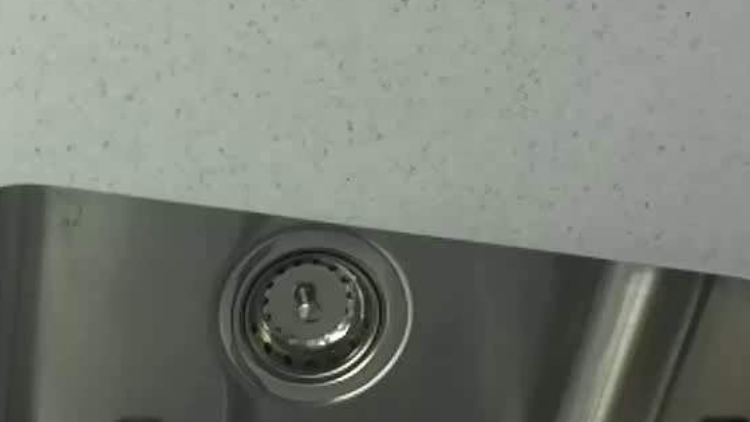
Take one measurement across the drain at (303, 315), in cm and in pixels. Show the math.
Physical size ≈ 11.4 cm
Edges: (222, 315), (409, 315)
Size in the image = 409 − 222 = 187 px
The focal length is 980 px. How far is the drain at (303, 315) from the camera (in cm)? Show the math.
Distance = focal length × physical size / size in the image = 980 × 11.4 / 187 = 59.7 cm
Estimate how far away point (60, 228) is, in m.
0.56
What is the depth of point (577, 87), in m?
0.39
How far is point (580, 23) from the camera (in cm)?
37.6
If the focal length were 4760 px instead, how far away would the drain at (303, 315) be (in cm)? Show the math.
Distance = focal length × physical size / size in the image = 4760 × 11.4 / 187 = 290.2 cm
